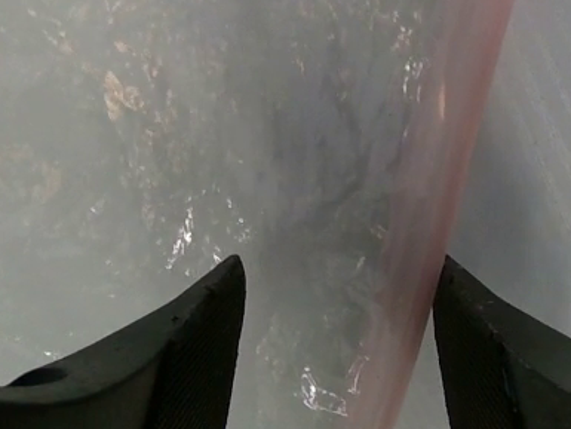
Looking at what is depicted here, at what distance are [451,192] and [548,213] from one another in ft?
0.077

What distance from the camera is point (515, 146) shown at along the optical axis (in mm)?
132

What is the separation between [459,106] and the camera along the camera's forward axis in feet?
0.437

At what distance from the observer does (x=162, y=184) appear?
0.165 metres

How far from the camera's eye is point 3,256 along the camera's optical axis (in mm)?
194

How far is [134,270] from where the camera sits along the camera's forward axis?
17.3 cm

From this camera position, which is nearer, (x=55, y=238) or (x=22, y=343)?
(x=55, y=238)

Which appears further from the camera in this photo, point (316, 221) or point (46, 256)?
point (46, 256)

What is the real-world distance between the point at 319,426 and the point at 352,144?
0.082 m

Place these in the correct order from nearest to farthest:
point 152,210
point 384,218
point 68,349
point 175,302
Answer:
point 175,302 < point 384,218 < point 152,210 < point 68,349

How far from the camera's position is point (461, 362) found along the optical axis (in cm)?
11.2

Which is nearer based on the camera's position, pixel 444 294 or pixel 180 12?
pixel 444 294

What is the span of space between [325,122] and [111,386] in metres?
0.091

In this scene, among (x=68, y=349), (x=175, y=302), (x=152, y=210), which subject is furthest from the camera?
(x=68, y=349)

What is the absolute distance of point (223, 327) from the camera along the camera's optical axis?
0.123 m

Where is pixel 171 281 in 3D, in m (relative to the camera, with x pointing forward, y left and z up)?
(0.172, 0.033, -0.019)

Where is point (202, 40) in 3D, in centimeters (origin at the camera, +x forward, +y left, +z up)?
(15.2, 2.1, 4.5)

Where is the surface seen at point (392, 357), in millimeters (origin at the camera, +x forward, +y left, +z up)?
(153, -28, -38)

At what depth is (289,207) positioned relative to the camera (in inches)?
5.97

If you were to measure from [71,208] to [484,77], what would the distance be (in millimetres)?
121

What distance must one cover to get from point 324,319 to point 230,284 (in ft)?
0.119

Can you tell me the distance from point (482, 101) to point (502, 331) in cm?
6.0

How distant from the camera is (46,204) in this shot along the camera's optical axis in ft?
0.585
